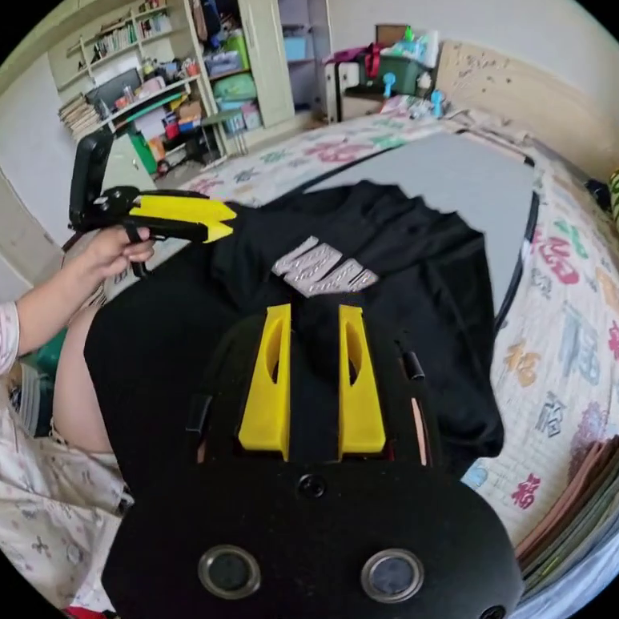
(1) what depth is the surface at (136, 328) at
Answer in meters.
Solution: Along the camera's viewing axis, the surface at (136, 328) is 0.297 meters out.
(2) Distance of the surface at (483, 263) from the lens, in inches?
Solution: Looking through the camera, the surface at (483, 263) is about 11.6 inches away.
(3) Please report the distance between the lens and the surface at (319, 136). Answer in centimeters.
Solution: Along the camera's viewing axis, the surface at (319, 136) is 71.2 centimeters out.
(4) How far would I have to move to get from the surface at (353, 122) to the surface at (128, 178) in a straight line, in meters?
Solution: The direct distance between the surface at (353, 122) and the surface at (128, 178) works out to 1.975 meters.
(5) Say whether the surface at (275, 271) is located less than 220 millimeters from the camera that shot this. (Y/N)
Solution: N
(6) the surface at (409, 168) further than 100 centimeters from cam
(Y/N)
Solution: N
